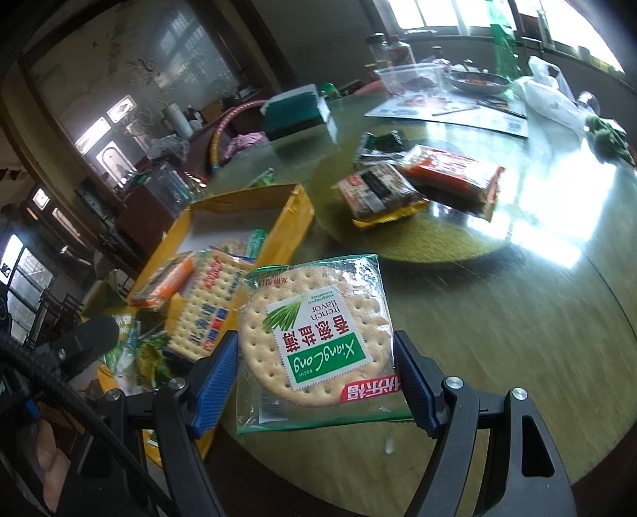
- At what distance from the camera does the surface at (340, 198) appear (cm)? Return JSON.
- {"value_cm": 29.6}
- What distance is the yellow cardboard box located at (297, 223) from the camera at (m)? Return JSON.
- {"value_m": 0.250}
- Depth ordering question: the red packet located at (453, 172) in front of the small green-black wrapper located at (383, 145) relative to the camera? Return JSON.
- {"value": true}
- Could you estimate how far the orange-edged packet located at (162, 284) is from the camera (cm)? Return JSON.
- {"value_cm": 25.0}
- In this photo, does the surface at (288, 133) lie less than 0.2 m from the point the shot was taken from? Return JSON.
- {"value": false}
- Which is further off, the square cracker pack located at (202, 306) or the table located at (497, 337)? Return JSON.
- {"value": "square cracker pack"}
